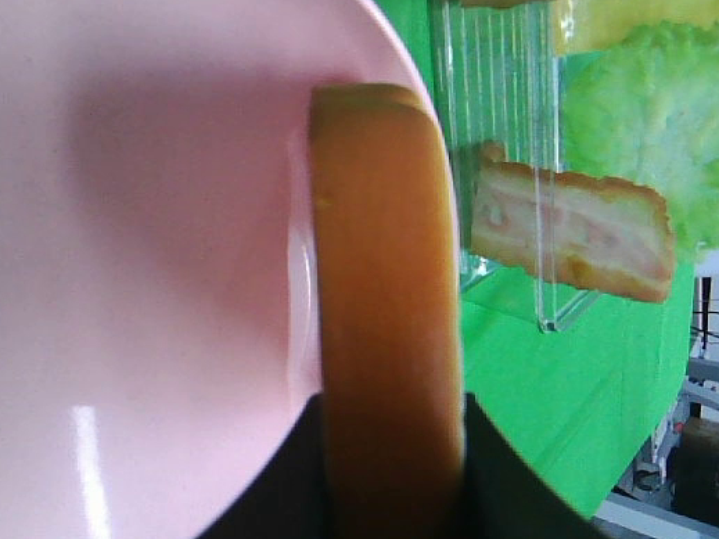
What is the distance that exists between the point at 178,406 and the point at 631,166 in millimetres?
262

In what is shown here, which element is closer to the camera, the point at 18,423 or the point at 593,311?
the point at 18,423

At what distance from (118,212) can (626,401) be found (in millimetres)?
461

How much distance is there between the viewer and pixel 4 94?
14.0cm

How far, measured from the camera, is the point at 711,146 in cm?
31.8

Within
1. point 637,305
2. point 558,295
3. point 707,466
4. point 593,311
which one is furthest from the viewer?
point 707,466

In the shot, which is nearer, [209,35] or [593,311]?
[209,35]

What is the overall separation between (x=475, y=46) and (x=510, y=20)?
0.117 feet

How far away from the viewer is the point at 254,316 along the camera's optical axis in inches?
8.02

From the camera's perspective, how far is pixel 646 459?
10.503ft

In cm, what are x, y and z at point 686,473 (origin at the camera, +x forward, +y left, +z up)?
(317.0, -152.6, -95.0)

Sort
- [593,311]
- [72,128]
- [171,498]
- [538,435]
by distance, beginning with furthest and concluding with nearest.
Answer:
1. [593,311]
2. [538,435]
3. [171,498]
4. [72,128]

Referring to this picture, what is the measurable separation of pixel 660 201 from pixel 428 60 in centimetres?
10.3

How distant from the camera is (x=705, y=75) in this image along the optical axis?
0.315 m

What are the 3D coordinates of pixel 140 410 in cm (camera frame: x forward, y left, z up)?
(17.9, 5.6, -3.6)

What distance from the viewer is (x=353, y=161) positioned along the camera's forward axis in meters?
0.082

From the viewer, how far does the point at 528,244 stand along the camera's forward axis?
0.873 feet

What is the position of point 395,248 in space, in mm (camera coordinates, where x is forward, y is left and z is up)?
(82, -4, 2)

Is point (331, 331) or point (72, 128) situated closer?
point (331, 331)

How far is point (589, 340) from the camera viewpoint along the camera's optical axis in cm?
44.4

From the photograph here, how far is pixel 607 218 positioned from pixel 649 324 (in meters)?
0.347

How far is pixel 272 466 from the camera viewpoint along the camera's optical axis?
0.301 ft

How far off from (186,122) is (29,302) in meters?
0.056
